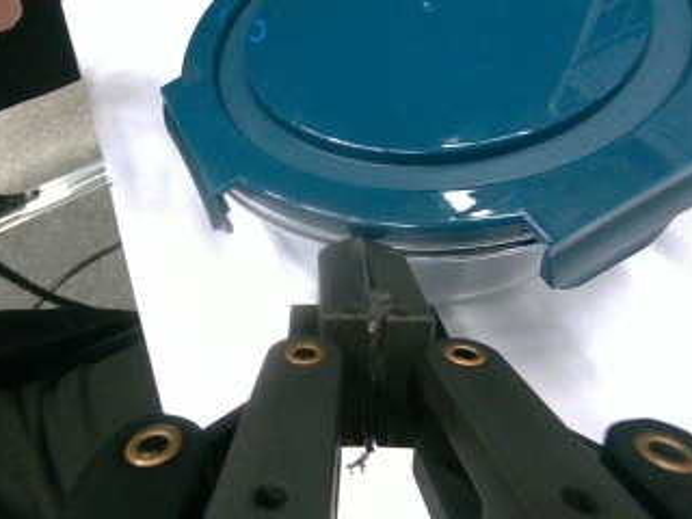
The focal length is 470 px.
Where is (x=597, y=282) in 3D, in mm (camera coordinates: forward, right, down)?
(155, 80, 7)

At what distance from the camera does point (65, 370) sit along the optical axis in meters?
0.270

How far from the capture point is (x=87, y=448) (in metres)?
0.211

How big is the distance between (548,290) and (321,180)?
0.319 feet

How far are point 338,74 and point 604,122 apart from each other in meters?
0.054

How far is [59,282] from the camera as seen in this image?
3.396 feet

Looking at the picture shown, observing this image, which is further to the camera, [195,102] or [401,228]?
[195,102]

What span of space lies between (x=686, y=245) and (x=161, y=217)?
191 mm

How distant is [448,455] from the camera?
6.7 centimetres

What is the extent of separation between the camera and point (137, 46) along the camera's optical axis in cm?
26.8

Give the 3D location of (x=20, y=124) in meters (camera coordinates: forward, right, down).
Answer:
(1.382, -1.013, -0.422)

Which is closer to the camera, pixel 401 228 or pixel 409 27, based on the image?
pixel 401 228

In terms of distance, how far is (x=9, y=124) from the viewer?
1.391 metres

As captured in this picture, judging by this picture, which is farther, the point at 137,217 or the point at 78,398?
the point at 78,398

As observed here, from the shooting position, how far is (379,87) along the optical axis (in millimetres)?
100

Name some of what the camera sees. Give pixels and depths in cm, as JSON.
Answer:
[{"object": "container lid", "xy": [489, 107], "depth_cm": 9.3}]

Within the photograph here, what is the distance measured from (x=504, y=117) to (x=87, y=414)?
0.762 feet

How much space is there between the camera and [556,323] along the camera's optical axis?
0.150 m
